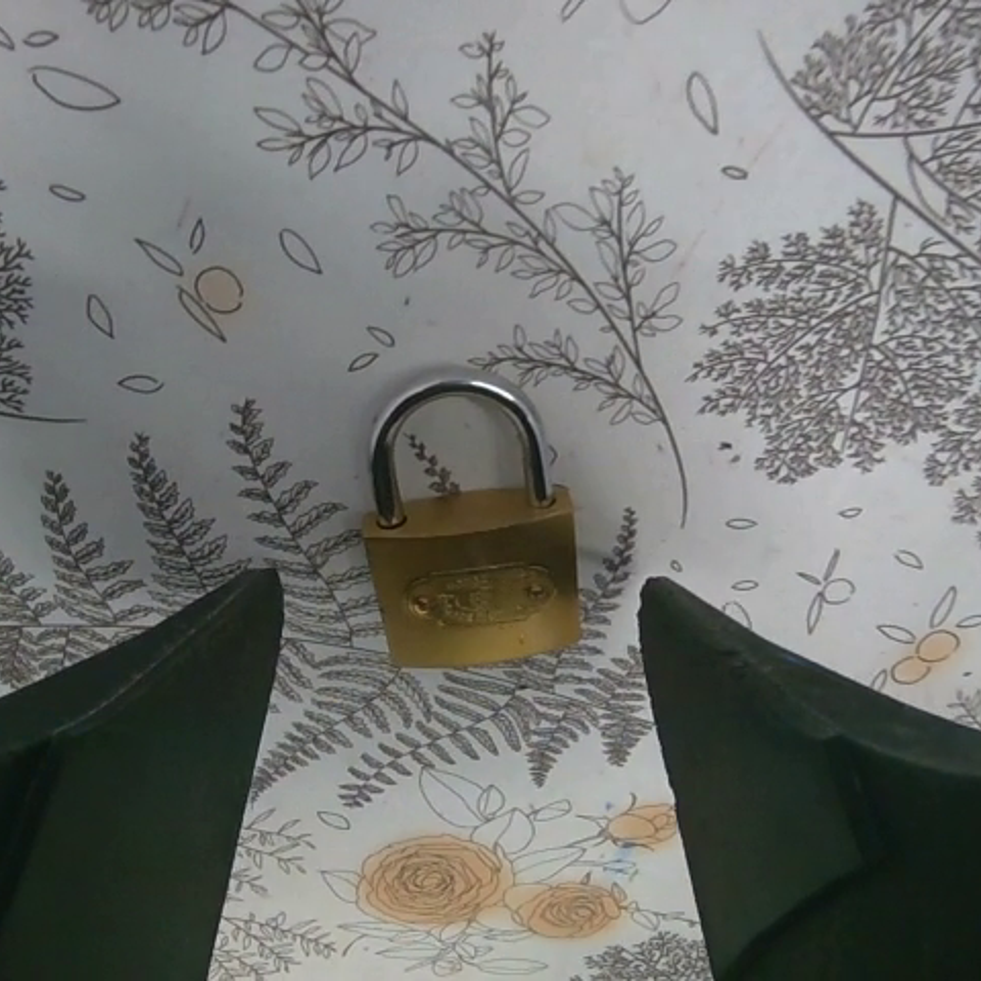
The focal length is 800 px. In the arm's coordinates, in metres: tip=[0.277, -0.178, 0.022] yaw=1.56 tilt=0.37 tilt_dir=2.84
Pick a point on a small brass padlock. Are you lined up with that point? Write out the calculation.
Small brass padlock: pixel (473, 567)
Where the gripper would land: (457, 594)
Error right in the picture ≈ 0.002 m
Error up in the picture ≈ 0.010 m
Picture right, in the arm's axes = (cos(yaw), sin(yaw)) = (cos(1.56), sin(1.56)) = (0.011, 1.000)
Picture up, in the arm's axes = (-sin(yaw), cos(yaw)) = (-1.000, 0.011)
Move = error right * picture right + error up * picture up = 0.002 * (0.011, 1.000) + 0.010 * (-1.000, 0.011) = (-0.010, 0.002) m
Target = tip + move = (0.277, -0.178) + (-0.010, 0.002) = (0.267, -0.176) m
Length of the move = sqrt((-0.010)^2 + 0.002^2) = 0.010 m
Lined up (within 0.02 m)? 0.010 < 0.02, so yes
